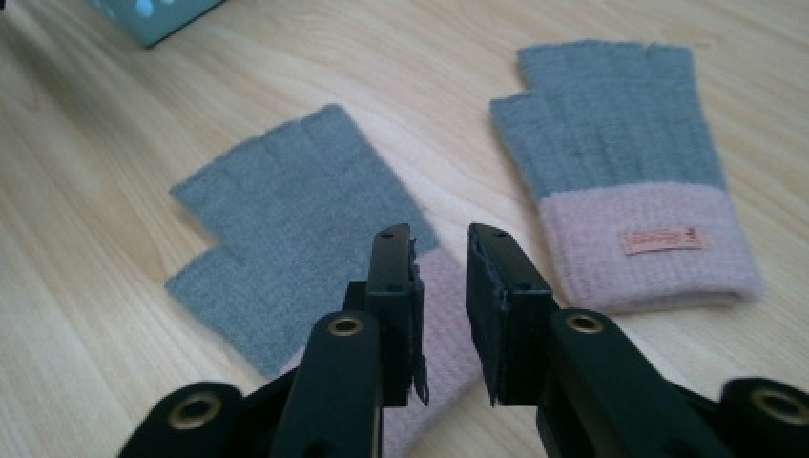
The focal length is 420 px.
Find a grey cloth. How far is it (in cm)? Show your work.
Pixel: (296, 195)
Edge pixels: (190, 308), (378, 158)
Size in pixels = √((378 - 190)² + (308 - 158)²) = 241 px
Actual size ≈ 10.4 cm
Depth = focal length × actual size / size in pixels = 420 × 10.4 / 241 = 18.1 cm
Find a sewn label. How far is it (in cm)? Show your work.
Pixel: (682, 237)
Edge pixels: (622, 243), (704, 236)
Size in pixels = √((704 - 622)² + (243 - 236)²) = 82 px
Actual size ≈ 3.3 cm
Depth = focal length × actual size / size in pixels = 420 × 3.3 / 82 = 16.9 cm
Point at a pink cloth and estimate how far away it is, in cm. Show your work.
Pixel: (617, 279)
Edge pixels: (552, 252), (745, 240)
Size in pixels = √((745 - 552)² + (252 - 240)²) = 193 px
Actual size ≈ 7.9 cm
Depth = focal length × actual size / size in pixels = 420 × 7.9 / 193 = 17.2 cm
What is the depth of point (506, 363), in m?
0.074
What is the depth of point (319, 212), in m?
0.185
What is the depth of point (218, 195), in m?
0.190
